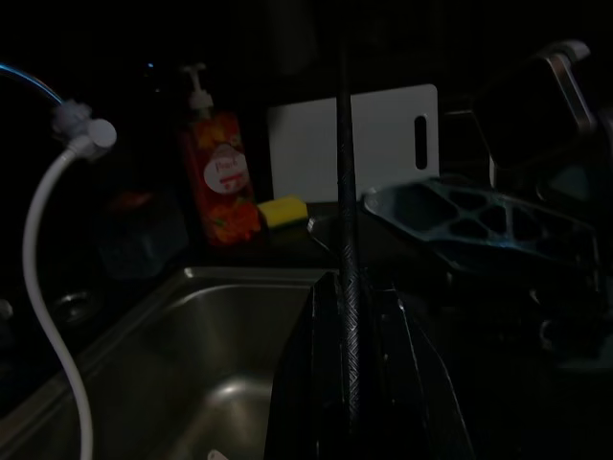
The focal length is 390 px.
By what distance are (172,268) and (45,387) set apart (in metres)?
0.227

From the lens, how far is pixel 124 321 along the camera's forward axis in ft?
1.590

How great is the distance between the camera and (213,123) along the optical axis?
1.854ft

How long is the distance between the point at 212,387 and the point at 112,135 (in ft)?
1.239

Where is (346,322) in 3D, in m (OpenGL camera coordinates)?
(0.008, -0.020, -0.084)

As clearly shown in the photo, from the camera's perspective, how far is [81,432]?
384mm

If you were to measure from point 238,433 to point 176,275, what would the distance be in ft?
0.787

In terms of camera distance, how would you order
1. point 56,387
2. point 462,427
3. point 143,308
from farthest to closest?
point 143,308, point 56,387, point 462,427

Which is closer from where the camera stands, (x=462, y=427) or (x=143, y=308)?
(x=462, y=427)

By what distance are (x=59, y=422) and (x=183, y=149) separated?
363 millimetres

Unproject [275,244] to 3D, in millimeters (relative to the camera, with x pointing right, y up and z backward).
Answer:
(-50, -23, -602)

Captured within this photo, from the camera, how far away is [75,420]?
0.396 m

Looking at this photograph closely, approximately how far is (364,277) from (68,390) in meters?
0.428

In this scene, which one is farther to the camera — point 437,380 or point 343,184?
point 343,184

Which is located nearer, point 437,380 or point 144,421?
point 437,380

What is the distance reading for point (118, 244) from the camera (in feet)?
1.723

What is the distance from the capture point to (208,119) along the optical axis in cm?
56.4

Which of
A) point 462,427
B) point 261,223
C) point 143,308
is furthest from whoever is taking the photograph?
point 261,223

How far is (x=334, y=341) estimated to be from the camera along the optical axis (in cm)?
7.7

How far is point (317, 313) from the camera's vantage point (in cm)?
8.4

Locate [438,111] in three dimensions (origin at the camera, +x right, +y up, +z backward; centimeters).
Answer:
(21.0, 19.0, -62.2)

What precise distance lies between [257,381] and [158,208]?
0.297m

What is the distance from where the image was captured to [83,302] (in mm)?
483
